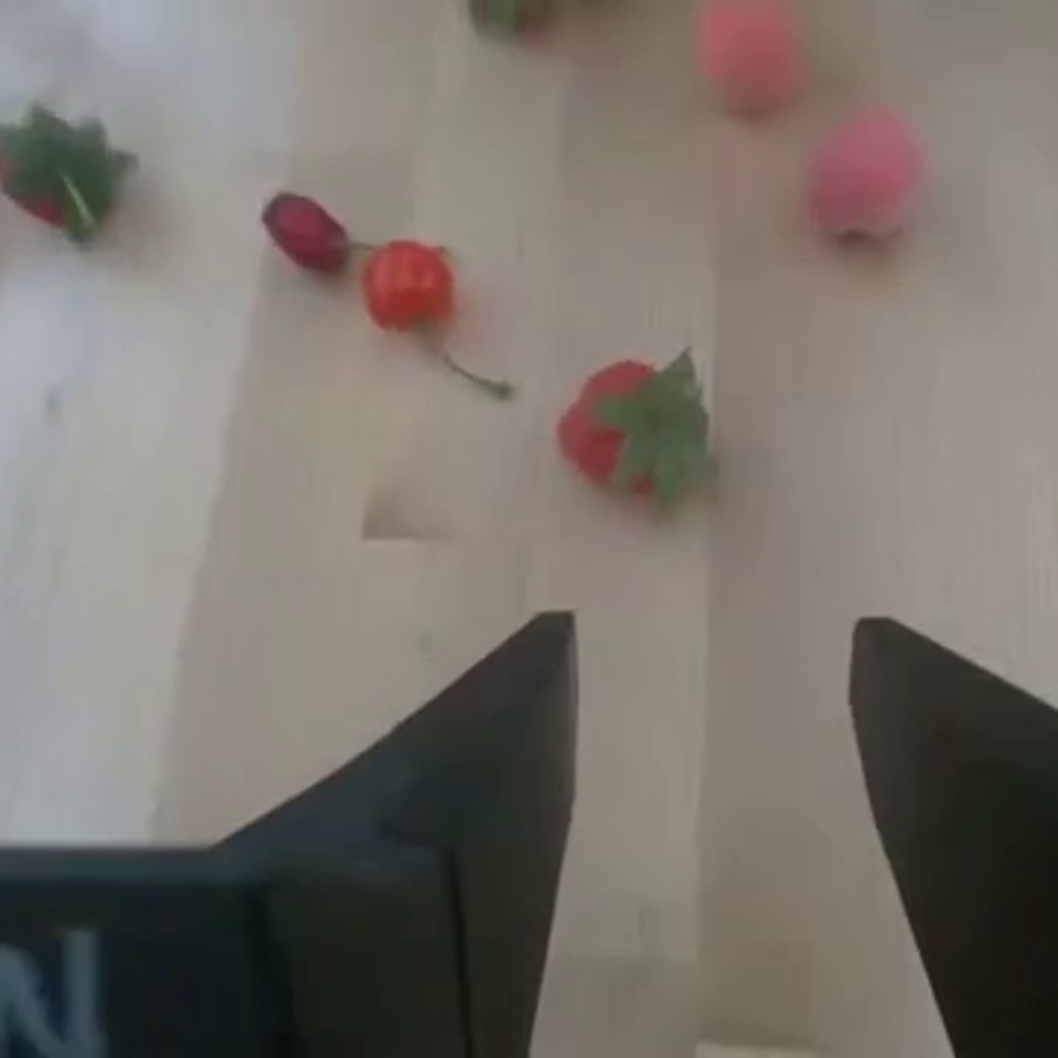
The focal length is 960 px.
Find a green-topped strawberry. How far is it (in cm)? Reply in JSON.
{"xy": [60, 166], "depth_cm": 29.2}
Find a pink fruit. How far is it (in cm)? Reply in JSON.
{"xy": [871, 163], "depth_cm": 24.1}
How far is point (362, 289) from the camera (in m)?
0.266
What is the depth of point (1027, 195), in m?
0.257
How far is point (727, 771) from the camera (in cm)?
22.0
